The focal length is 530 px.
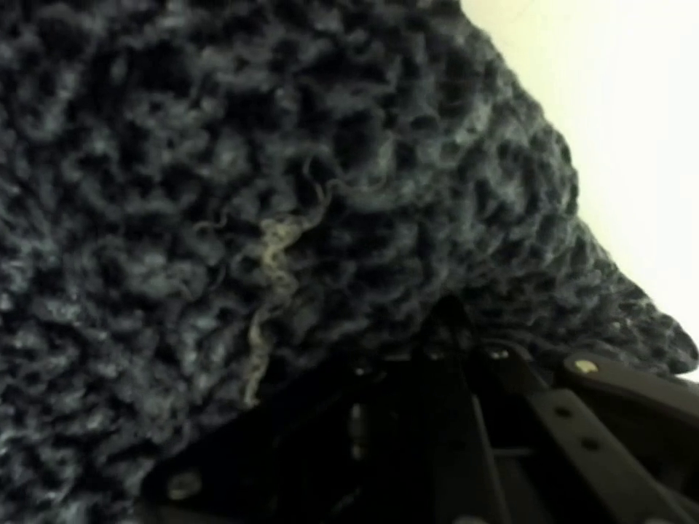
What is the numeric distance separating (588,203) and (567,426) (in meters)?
0.176

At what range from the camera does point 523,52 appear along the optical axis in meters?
0.230

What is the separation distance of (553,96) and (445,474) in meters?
0.200

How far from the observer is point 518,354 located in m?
0.129

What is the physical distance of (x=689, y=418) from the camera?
4.09 inches

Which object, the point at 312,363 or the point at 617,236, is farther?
the point at 617,236

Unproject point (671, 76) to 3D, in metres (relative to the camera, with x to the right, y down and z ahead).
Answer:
(0.132, -0.076, 0.224)

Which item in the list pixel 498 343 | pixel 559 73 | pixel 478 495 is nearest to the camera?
pixel 478 495

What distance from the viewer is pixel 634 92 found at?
8.99 inches

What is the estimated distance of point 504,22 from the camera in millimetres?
227

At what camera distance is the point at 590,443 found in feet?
0.294

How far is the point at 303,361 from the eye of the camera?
0.113 m

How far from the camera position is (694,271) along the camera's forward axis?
24.9 cm

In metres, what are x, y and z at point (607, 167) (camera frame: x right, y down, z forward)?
(0.114, -0.042, 0.240)

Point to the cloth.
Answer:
(142, 240)

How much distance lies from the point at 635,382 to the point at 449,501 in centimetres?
6.2

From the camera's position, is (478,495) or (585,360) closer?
(478,495)

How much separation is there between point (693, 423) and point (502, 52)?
176mm
